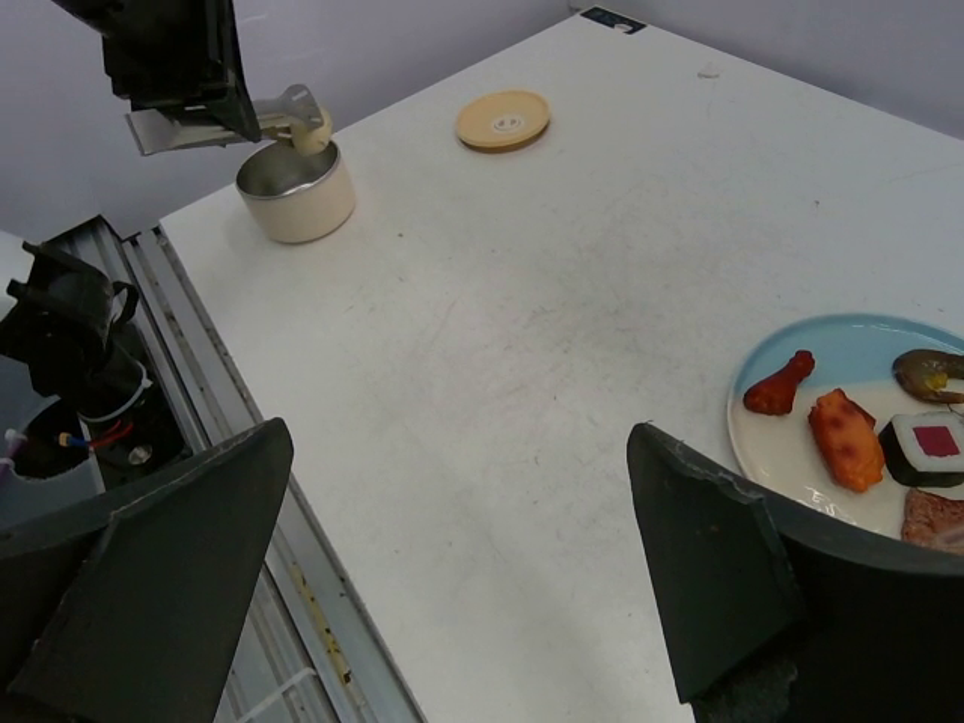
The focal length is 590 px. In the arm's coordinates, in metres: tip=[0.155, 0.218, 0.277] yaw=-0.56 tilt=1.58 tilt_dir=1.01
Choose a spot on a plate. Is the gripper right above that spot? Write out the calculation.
Plate: pixel (854, 347)
Spot straight below the gripper: (541, 679)
Gap right in the picture: about 0.251 m
Gap up in the picture: about 0.217 m
Picture right, in the arm's axes = (cos(yaw), sin(yaw)) = (cos(-0.56), sin(-0.56)) = (0.847, -0.531)
Picture up, in the arm's axes = (-sin(yaw), cos(yaw)) = (0.531, 0.847)
Move = gap right * picture right + gap up * picture up = 0.251 * (0.847, -0.531) + 0.217 * (0.531, 0.847) = (0.328, 0.051) m
Goal = tip + move = (0.155, 0.218) + (0.328, 0.051) = (0.483, 0.269) m
Length of the move = sqrt(0.328^2 + 0.051^2) = 0.332 m
Lined up (within 0.02 m)? 0.332 >= 0.02, so no
